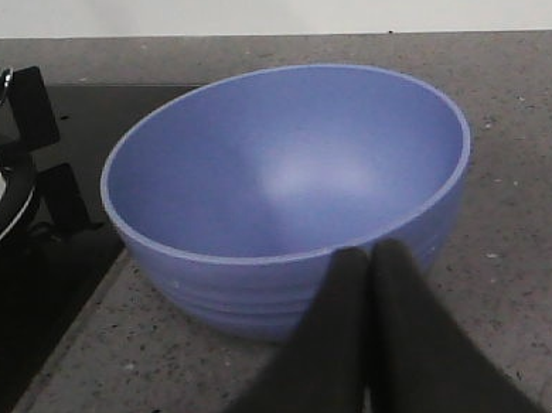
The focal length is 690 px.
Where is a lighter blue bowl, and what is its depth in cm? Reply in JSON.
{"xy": [268, 170], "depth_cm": 35.2}
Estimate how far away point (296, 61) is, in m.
0.539
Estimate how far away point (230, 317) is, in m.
0.244
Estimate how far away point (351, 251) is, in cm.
10.8
